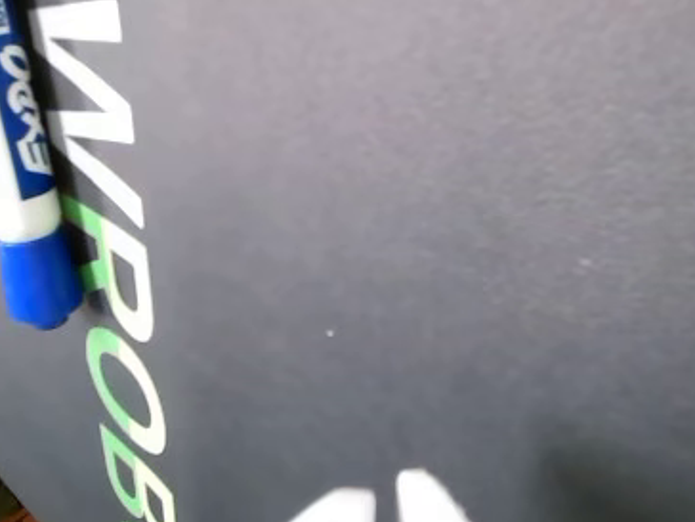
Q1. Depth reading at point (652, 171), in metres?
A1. The camera is 0.071 m from point (652, 171).

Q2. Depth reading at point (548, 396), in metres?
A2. The camera is 0.093 m from point (548, 396).

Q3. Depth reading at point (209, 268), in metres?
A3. The camera is 0.138 m from point (209, 268).

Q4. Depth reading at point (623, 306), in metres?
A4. The camera is 0.080 m from point (623, 306).

